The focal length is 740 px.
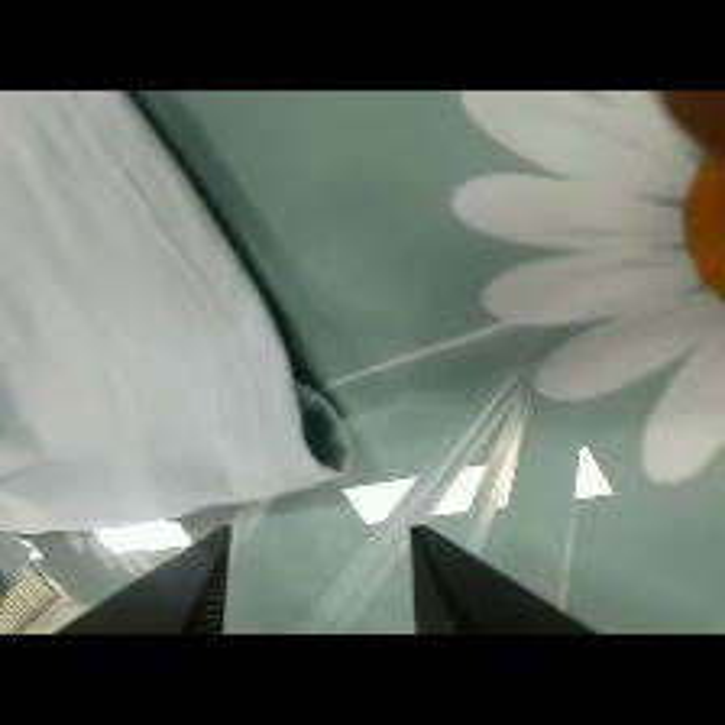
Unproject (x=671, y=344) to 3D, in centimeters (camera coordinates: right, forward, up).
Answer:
(7.2, 14.9, 1.2)

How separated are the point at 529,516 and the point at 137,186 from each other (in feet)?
0.455

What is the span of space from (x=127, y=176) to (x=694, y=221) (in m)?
0.138

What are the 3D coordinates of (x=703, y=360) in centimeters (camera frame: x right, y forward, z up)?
(7.7, 14.8, 0.8)

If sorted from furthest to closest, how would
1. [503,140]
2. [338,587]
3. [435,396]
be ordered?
[338,587], [435,396], [503,140]

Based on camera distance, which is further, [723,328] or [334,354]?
[334,354]

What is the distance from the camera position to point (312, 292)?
19.6 cm

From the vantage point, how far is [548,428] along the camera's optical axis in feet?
0.592

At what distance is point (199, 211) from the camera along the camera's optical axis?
7.61 inches

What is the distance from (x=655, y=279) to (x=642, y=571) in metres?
0.086

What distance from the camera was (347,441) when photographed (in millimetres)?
227

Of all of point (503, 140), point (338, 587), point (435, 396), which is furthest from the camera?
point (338, 587)

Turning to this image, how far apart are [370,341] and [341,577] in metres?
0.118

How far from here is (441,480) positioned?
0.214m

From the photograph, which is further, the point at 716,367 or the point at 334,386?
the point at 334,386

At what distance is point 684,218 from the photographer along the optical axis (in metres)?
0.133

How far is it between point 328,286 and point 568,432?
0.069 m

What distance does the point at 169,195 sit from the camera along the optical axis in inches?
7.65

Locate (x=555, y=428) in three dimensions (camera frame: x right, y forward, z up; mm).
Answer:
(58, 179, -6)

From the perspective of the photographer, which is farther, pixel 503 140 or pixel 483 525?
pixel 483 525

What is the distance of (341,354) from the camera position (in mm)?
204

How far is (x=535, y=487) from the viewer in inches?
7.69

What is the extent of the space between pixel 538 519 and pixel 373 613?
4.02 inches
